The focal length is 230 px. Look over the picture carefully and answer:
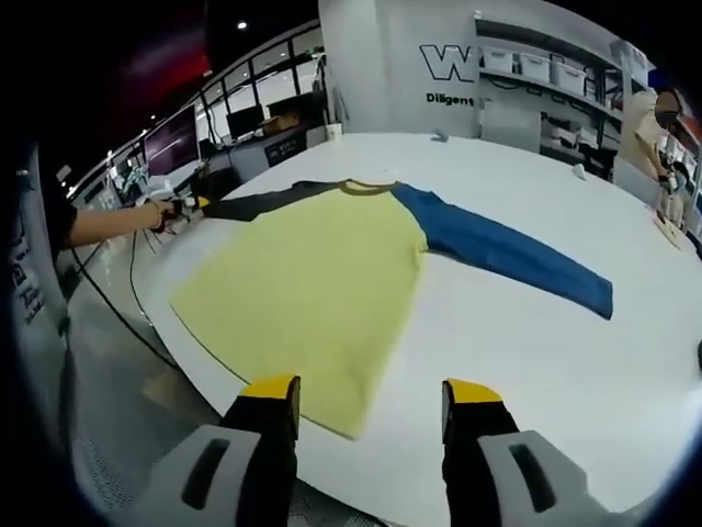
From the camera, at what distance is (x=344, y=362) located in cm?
20.4

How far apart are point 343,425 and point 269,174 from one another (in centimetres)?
79.9

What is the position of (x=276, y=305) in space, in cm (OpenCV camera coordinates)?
(-10.4, 3.7, 26.3)

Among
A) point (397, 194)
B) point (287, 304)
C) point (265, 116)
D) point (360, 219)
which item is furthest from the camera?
point (265, 116)

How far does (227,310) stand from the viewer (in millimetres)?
266

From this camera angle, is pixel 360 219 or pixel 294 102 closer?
pixel 360 219

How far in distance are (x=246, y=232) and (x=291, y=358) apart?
303mm

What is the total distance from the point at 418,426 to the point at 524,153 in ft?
3.48

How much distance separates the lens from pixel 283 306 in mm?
262

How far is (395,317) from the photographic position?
9.20 inches

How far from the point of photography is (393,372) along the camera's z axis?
0.19 meters

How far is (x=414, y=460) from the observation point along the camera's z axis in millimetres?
133

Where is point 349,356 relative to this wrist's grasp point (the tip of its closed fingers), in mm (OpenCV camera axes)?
(-25, 21, 80)

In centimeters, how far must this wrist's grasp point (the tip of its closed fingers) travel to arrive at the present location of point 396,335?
9.3

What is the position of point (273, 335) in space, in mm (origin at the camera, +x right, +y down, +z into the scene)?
(-98, 66, 233)

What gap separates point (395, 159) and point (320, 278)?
50.9cm

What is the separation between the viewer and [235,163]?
2092mm

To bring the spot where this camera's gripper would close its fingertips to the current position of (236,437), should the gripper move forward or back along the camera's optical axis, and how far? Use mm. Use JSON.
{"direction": "back", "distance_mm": 76}

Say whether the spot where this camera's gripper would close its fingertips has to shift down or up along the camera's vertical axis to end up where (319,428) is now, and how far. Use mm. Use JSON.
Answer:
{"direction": "down", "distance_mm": 73}

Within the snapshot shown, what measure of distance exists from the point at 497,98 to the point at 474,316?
2670mm

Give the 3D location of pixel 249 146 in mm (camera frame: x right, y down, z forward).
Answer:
(-1166, -1311, 1895)

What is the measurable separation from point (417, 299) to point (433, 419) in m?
0.13

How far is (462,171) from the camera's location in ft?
1.72

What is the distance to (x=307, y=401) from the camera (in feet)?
0.58

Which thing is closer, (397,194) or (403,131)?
(397,194)

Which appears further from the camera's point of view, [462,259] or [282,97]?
[282,97]

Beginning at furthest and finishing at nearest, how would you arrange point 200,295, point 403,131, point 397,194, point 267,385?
1. point 403,131
2. point 397,194
3. point 200,295
4. point 267,385
